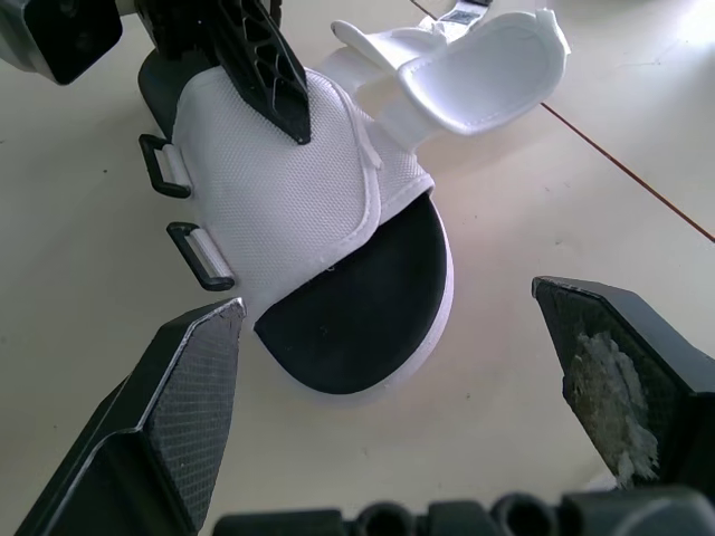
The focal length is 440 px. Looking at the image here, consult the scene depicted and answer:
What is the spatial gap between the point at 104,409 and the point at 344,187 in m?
0.120

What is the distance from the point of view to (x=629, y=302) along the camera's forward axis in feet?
0.243

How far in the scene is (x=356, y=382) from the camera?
16.4 cm

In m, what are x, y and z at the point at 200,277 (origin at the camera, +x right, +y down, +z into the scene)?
(-0.060, 0.003, 0.163)

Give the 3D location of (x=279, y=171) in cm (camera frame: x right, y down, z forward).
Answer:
(-3.1, -3.8, 16.7)

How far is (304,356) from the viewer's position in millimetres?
168

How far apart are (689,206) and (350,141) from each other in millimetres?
221

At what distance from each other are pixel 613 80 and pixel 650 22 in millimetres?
72

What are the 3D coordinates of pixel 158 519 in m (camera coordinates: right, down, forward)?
(-0.030, 0.037, 0.064)

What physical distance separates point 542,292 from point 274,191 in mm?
105

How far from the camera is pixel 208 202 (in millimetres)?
180

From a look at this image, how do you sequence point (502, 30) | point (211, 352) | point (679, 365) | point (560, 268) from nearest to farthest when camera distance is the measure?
1. point (679, 365)
2. point (211, 352)
3. point (502, 30)
4. point (560, 268)

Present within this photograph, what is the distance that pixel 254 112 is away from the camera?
0.577 feet

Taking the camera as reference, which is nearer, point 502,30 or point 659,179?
point 502,30

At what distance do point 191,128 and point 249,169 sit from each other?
0.129 feet

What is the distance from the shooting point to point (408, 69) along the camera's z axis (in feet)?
0.553

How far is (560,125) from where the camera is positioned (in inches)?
11.83

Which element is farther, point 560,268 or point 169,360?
point 560,268

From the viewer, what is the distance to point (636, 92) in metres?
0.307

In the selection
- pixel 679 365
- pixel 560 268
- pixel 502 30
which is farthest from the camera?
pixel 560 268

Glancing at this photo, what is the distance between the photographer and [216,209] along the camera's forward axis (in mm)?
177

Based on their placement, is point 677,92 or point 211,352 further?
point 677,92

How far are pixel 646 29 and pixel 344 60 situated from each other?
276 mm
